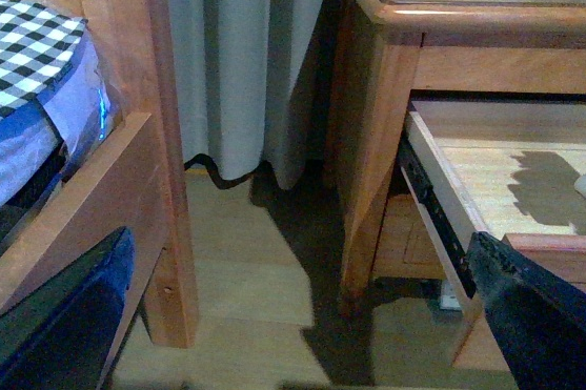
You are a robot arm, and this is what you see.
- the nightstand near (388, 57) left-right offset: 0.119 metres right
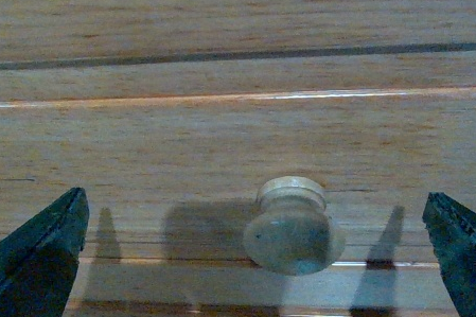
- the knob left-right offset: 0.010 metres right
